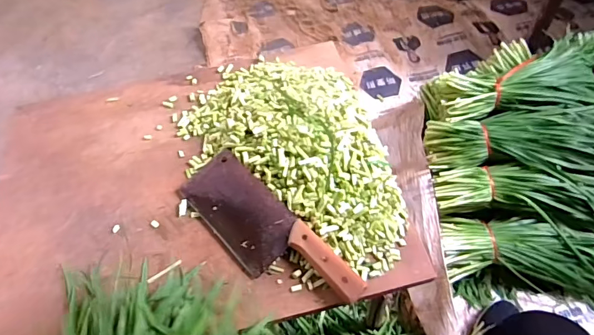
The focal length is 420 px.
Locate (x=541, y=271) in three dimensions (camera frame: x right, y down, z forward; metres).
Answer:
(0.522, 0.222, 0.890)

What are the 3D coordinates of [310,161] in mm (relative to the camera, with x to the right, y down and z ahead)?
(18, -8, 591)

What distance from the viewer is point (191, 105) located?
0.726m

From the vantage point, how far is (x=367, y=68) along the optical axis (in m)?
1.378

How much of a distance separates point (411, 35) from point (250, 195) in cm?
112.5

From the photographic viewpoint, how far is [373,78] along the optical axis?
1.350 meters

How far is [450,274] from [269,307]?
1.744 ft

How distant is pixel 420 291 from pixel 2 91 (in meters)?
1.426

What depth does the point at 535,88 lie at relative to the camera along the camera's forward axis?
89.4 cm

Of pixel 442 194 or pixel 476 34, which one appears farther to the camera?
pixel 476 34

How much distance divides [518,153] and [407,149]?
0.814ft

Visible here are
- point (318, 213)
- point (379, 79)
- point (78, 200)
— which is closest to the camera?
point (318, 213)

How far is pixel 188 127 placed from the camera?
696 mm

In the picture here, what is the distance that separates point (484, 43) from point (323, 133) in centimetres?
107.3

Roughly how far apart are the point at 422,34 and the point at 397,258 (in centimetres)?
113.2

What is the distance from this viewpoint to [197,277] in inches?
21.33

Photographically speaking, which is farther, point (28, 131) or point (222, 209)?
point (28, 131)

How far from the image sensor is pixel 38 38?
155.9 centimetres

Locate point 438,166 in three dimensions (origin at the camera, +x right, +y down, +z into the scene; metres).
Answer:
(0.309, -0.002, 0.919)

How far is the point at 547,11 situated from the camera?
120.3cm

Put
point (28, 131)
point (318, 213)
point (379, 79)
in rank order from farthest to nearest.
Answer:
1. point (379, 79)
2. point (28, 131)
3. point (318, 213)

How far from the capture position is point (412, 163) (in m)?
0.984

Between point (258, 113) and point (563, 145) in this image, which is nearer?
point (258, 113)
